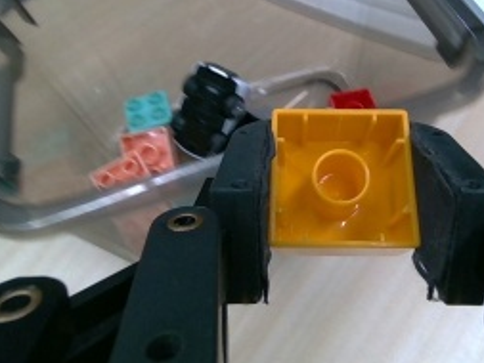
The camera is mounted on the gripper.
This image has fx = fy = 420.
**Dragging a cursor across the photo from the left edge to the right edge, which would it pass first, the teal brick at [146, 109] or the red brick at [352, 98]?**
the teal brick

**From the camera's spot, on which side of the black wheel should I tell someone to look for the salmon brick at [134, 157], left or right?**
left

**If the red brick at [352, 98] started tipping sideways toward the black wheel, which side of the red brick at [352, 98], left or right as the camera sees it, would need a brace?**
left

